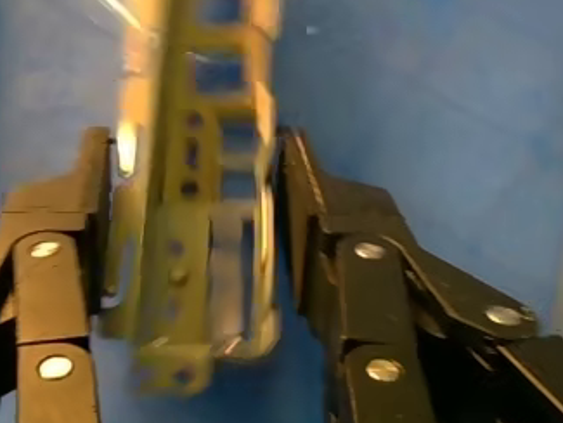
- Between point (517, 174) and point (38, 25), how far is it in cm? Roughly is fine. Return JSON.
- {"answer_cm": 14}
- Is point (38, 25) at a shallower depth than point (42, 338)? Return JSON.
- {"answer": false}
- Out of point (291, 383) and point (33, 26), which one is the farther away? Return JSON.
- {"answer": "point (33, 26)"}
